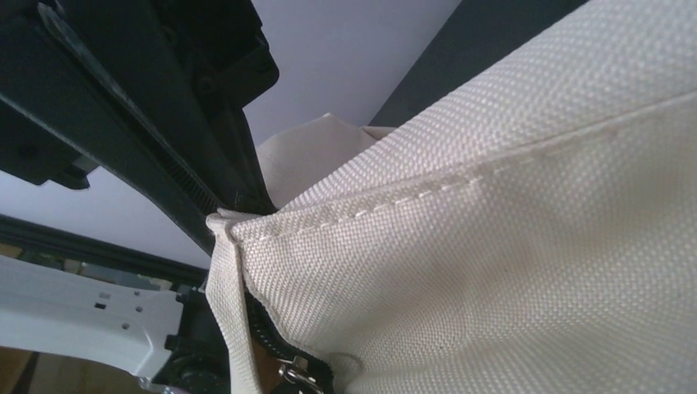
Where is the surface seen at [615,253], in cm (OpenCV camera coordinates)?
(5.1, 1.0, 6.6)

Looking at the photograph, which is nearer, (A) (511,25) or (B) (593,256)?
(B) (593,256)

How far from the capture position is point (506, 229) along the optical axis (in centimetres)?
6.4

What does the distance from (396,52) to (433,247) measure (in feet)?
1.535

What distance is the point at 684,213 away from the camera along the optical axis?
61mm

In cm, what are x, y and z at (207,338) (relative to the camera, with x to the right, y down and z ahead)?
(-12.8, 13.2, 33.2)

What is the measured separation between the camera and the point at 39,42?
0.081 m

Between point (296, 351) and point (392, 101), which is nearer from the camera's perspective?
point (296, 351)

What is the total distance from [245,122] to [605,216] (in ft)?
0.363

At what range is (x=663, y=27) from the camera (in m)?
0.050

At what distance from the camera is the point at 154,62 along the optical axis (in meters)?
0.086

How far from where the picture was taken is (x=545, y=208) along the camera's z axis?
6.1cm

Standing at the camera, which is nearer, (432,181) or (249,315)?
(432,181)

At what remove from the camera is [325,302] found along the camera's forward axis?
77mm

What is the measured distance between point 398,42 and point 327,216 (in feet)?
1.515

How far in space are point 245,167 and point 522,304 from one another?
0.083 metres

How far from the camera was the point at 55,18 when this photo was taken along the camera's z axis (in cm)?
8.2

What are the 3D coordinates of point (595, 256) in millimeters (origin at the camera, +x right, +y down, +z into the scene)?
(47, 11, 66)

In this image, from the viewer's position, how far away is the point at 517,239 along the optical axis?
0.065 metres

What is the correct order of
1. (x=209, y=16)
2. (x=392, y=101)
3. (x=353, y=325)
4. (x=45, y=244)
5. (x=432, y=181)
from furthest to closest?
1. (x=45, y=244)
2. (x=392, y=101)
3. (x=209, y=16)
4. (x=353, y=325)
5. (x=432, y=181)

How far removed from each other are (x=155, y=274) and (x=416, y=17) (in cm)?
64.4

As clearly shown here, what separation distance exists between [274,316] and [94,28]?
79mm

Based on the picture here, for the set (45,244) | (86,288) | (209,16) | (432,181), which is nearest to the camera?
(432,181)
